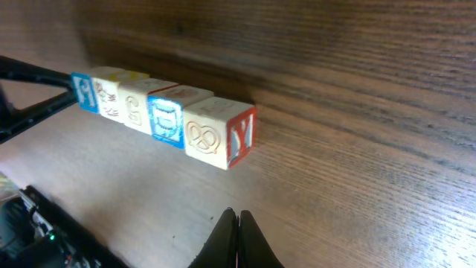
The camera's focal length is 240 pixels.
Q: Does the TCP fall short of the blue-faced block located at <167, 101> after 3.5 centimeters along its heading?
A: yes
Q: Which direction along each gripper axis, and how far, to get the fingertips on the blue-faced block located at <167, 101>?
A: left: 3.9 centimeters, up: 3.0 centimeters, forward: 6.0 centimeters
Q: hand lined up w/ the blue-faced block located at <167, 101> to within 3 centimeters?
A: no
